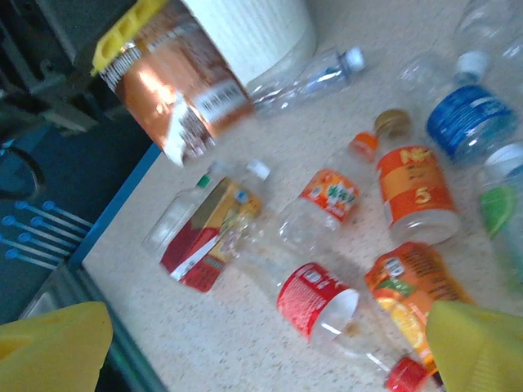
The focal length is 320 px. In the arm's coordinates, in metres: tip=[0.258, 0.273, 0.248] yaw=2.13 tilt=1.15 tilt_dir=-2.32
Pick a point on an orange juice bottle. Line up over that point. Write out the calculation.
Orange juice bottle: at (418, 204)
Going straight down, the gripper lands at: (402, 381)
Offset right in the image ≈ 0.047 m
Offset up in the image ≈ 0.125 m
Image right, in the arm's axes = (cos(yaw), sin(yaw)) = (cos(2.13), sin(2.13)) = (-0.531, 0.848)
Image up, in the arm's axes = (-sin(yaw), cos(yaw)) = (-0.848, -0.531)
Move = offset right × image right + offset up × image up = 0.047 × (-0.531, 0.848) + 0.125 × (-0.848, -0.531) = (-0.131, -0.027) m
Target = tip + move = (0.258, 0.273) + (-0.131, -0.027) = (0.127, 0.246) m
Distance to move = √((-0.131)² + (-0.027)²) = 0.134 m
Lined up before the move (within 0.02 m)? 0.134 ≥ 0.02, so no
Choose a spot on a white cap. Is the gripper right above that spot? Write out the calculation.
White cap: at (475, 61)
Going straight down, the gripper lands at: (402, 381)
Offset right in the image ≈ 0.145 m
Offset up in the image ≈ 0.287 m
Image right, in the arm's axes = (cos(yaw), sin(yaw)) = (cos(2.13), sin(2.13)) = (-0.531, 0.848)
Image up, in the arm's axes = (-sin(yaw), cos(yaw)) = (-0.848, -0.531)
Move = offset right × image right + offset up × image up = 0.145 × (-0.531, 0.848) + 0.287 × (-0.848, -0.531) = (-0.320, -0.029) m
Target = tip + move = (0.258, 0.273) + (-0.320, -0.029) = (-0.062, 0.244) m
Distance to move = √((-0.320)² + (-0.029)²) = 0.321 m
Lined up (within 0.02 m)? 0.321 ≥ 0.02, so no
